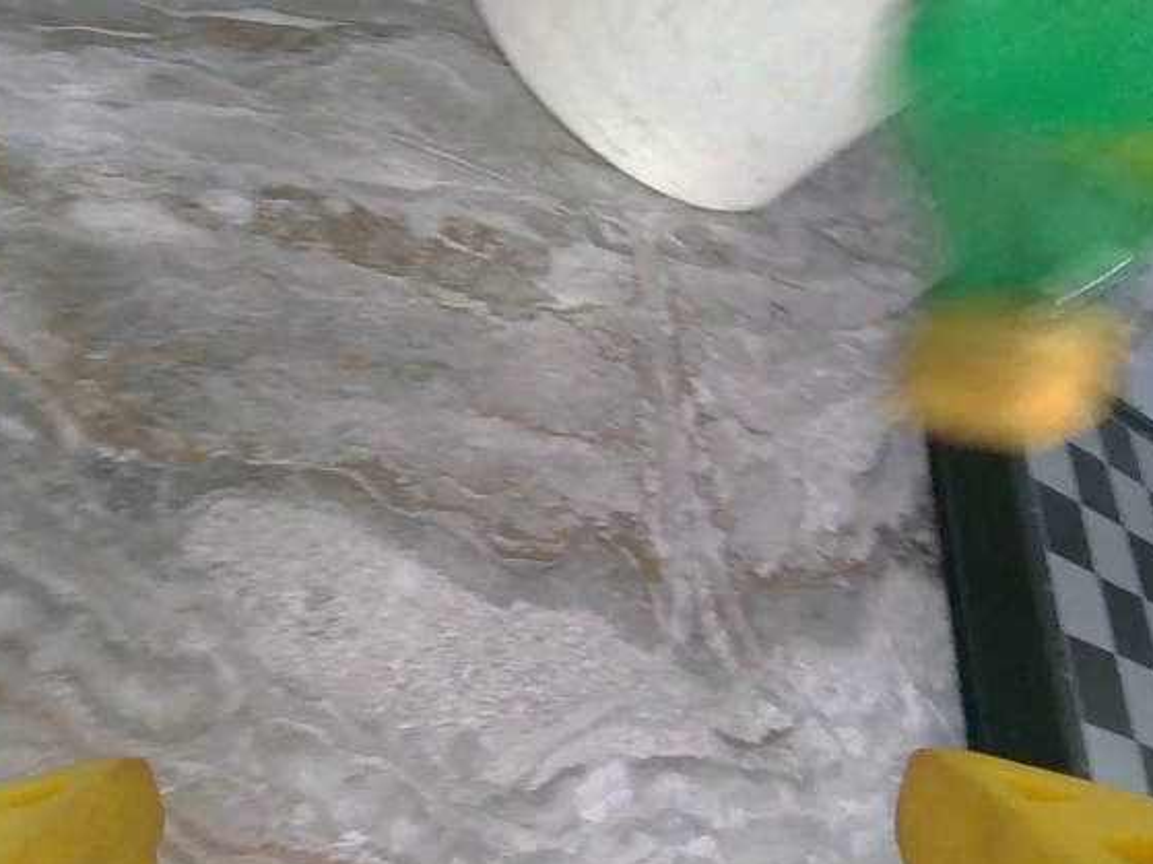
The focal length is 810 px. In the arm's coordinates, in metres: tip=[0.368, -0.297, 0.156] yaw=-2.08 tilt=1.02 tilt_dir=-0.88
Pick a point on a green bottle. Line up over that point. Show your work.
Green bottle: pixel (1040, 124)
Where the gripper would land: (244, 856)
Error right in the picture ≈ 0.056 m
Error up in the picture ≈ 0.091 m
Picture right, in the arm's axes = (cos(yaw), sin(yaw)) = (cos(-2.08), sin(-2.08)) = (-0.487, -0.873)
Picture up, in the arm's axes = (-sin(yaw), cos(yaw)) = (0.873, -0.487)
Move = error right · picture right + error up · picture up = 0.056 · (-0.487, -0.873) + 0.091 · (0.873, -0.487) = (0.052, -0.093) m
Target = tip + move = (0.368, -0.297) + (0.052, -0.093) = (0.420, -0.390) m
Length of the move = √(0.052² + (-0.093)²) = 0.107 m
Lined up before the move (within 0.02 m)? 0.107 ≥ 0.02, so no
